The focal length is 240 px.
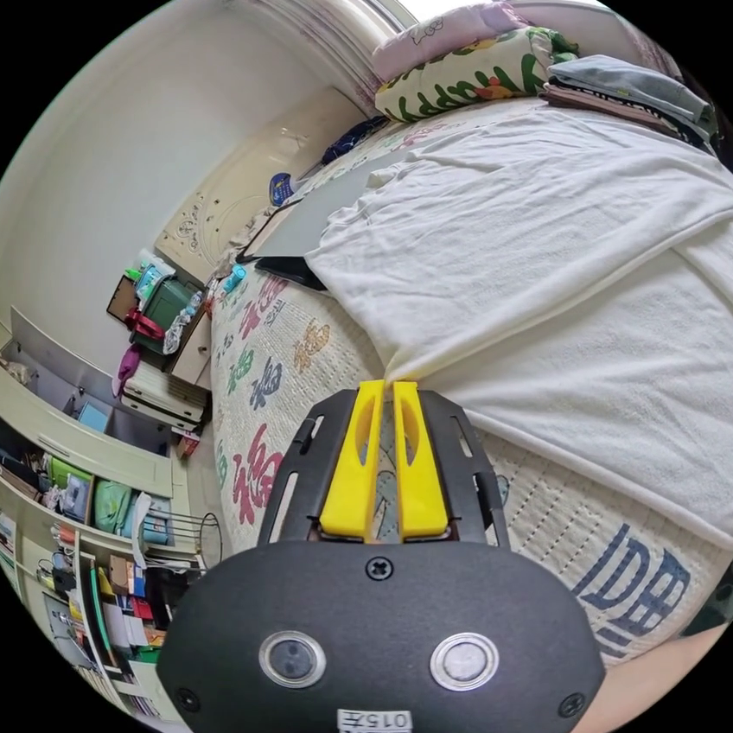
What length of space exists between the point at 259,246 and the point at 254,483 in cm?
183.3

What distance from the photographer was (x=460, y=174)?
1.394 ft

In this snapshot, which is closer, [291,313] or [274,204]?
[291,313]

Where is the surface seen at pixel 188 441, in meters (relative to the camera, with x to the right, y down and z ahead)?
(-2.345, 0.937, 2.626)

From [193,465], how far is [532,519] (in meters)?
3.659

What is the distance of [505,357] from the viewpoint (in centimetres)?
22.9

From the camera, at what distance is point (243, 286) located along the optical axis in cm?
130.0

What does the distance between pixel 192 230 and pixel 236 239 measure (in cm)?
70.3

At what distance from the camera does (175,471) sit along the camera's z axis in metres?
2.526

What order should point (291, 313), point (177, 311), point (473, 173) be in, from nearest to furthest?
1. point (473, 173)
2. point (291, 313)
3. point (177, 311)

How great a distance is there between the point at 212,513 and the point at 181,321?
1.927 meters

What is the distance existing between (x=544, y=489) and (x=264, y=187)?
3.356 meters

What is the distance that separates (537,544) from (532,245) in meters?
0.335

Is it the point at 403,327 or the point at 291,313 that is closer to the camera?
the point at 403,327

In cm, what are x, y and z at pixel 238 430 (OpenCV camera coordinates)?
(-31.6, 15.1, 53.9)

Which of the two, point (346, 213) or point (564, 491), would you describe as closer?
point (564, 491)

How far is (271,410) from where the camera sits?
47.9 centimetres

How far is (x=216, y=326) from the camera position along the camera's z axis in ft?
4.252

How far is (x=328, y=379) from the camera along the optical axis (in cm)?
39.1

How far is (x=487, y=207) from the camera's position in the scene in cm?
32.0

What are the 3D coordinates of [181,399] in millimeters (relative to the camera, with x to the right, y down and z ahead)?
(-2214, 365, 2415)

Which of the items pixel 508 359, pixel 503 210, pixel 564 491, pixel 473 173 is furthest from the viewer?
pixel 473 173

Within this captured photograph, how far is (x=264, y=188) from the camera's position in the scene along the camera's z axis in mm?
2281
